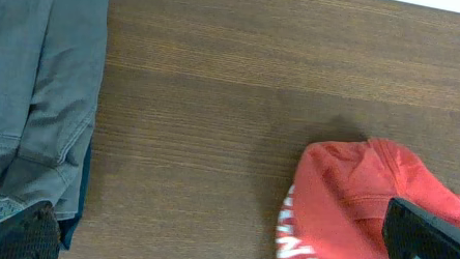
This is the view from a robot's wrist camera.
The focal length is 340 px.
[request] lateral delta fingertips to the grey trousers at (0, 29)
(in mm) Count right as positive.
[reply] -197
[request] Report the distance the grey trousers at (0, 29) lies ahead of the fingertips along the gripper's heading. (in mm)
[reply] 220
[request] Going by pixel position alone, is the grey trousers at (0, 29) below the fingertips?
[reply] no
